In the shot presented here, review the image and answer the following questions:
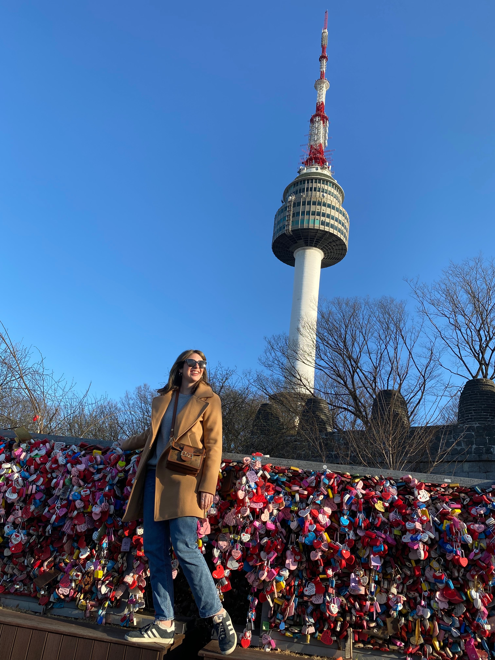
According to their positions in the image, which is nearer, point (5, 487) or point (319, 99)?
point (5, 487)

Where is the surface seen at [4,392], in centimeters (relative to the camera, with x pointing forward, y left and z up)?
(1139, 617, -160)

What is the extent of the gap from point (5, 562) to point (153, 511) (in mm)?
1590

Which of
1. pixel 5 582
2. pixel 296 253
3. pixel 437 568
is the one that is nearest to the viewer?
pixel 437 568

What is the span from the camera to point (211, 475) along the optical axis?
309cm

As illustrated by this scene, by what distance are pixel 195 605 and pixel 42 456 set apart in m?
1.88

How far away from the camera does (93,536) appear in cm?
345

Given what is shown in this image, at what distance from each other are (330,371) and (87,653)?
16594mm

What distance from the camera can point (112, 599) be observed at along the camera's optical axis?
131 inches

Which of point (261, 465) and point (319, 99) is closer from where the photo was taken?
point (261, 465)

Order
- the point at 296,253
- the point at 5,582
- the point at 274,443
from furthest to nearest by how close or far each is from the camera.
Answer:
the point at 296,253, the point at 274,443, the point at 5,582

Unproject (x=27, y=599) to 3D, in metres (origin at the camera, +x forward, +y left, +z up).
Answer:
(3.54, 1.73, -2.12)

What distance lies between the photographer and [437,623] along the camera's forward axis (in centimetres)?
302

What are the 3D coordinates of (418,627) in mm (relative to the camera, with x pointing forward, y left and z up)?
(3008, -1148, -1990)

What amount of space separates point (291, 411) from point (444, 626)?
15641 mm

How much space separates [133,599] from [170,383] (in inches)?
62.2

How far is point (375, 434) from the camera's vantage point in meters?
11.5

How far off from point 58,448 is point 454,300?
19.9 m

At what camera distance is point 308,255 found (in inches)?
1592

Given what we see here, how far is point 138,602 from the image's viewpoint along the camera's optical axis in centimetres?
331

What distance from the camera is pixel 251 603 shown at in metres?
3.19

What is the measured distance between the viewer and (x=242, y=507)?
3.31m

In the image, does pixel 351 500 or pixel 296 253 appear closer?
pixel 351 500
